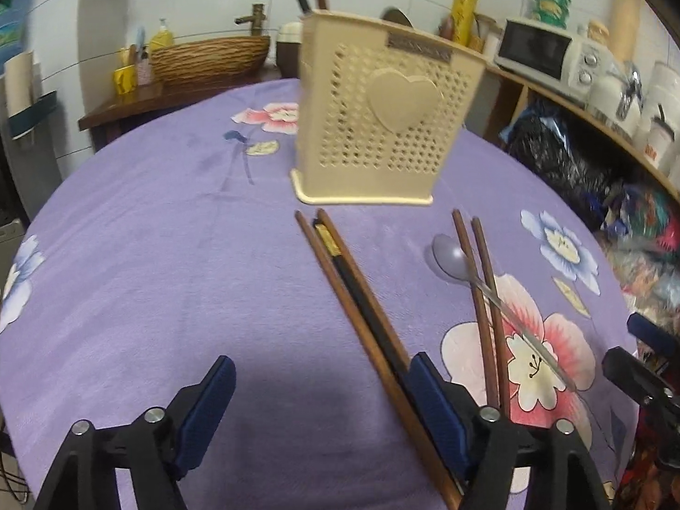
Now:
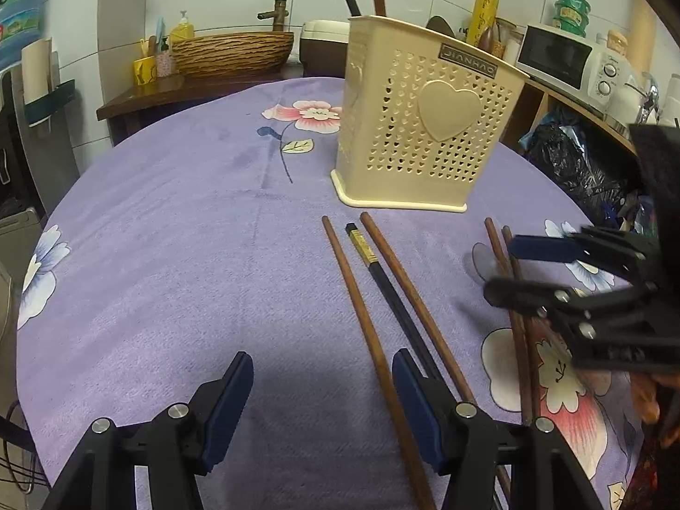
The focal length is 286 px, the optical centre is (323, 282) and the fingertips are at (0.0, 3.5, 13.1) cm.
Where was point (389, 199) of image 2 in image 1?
[347, 194]
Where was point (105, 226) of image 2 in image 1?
[77, 234]
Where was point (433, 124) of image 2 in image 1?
[387, 115]
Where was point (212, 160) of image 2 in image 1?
[179, 165]
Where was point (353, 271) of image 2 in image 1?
[304, 268]
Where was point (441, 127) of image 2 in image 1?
[395, 118]
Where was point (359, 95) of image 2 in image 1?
[308, 91]
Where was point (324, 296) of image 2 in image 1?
[273, 293]
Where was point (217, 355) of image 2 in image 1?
[168, 353]
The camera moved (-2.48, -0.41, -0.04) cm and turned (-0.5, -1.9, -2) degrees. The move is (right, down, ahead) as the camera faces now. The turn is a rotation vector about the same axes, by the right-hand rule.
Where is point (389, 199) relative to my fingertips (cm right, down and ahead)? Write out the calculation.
Match in image 1: (347, 194)
Lens distortion: too large to triangulate
Depth by eye ~ 23.1 cm
Right of the camera ~ 5.6 cm
Down from the camera ~ -7.1 cm
Offset = (right, down, depth) - fingertips = (5.6, -7.1, 23.1) - (0.0, 3.5, 13.1) = (5.6, -10.6, 10.0) cm
Would the fingertips close on that exact spot? no
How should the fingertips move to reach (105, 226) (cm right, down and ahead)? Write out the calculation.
Match in image 1: (77, 234)
Lens distortion: too large to triangulate
Depth by eye ~ 18.2 cm
Right of the camera ~ -18.1 cm
Down from the camera ~ -4.6 cm
Offset = (right, down, depth) - fingertips = (-18.1, -4.6, 18.2) - (0.0, 3.5, 13.1) = (-18.1, -8.1, 5.1) cm
Would the fingertips close on that exact spot? no
